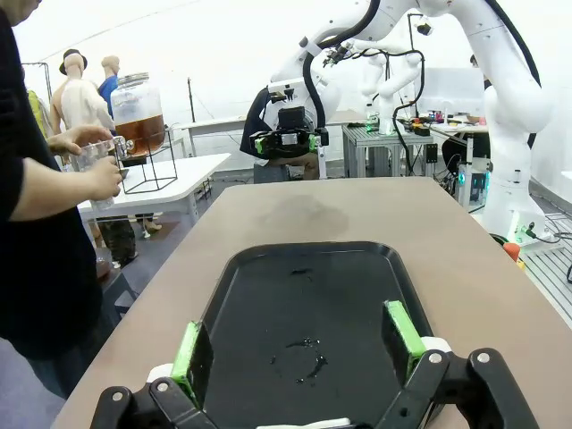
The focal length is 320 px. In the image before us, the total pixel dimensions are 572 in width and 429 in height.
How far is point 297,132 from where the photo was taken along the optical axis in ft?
2.00

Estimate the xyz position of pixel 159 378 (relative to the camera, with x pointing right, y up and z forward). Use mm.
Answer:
(-47, -51, 98)

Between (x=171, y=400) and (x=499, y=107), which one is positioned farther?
(x=499, y=107)

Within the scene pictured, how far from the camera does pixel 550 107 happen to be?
500 mm

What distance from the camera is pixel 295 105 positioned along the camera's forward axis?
676 millimetres

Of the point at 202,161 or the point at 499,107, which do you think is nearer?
the point at 499,107

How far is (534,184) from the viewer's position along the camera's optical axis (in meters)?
3.04

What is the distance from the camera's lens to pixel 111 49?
3.22 metres

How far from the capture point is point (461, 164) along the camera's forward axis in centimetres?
245.2

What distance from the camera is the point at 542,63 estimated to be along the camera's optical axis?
2321mm

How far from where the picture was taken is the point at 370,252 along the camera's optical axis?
1.695ft

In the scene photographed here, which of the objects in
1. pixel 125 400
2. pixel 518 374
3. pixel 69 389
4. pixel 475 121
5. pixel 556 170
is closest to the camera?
pixel 125 400

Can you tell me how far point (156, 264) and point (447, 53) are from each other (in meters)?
3.93

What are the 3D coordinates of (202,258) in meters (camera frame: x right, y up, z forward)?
(-0.160, -0.046, 0.546)

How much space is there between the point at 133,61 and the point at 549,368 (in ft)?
14.85

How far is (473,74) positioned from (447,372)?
8.149 feet

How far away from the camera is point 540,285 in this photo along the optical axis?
0.54 m

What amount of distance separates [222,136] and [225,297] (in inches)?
144.74

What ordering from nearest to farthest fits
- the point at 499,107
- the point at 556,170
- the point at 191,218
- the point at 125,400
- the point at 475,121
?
the point at 125,400 → the point at 499,107 → the point at 191,218 → the point at 475,121 → the point at 556,170

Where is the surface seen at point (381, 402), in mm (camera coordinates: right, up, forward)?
(82, -161, 269)

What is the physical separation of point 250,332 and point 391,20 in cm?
68.6

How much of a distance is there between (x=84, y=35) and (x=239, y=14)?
2.10 metres

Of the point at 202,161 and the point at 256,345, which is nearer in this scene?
the point at 256,345
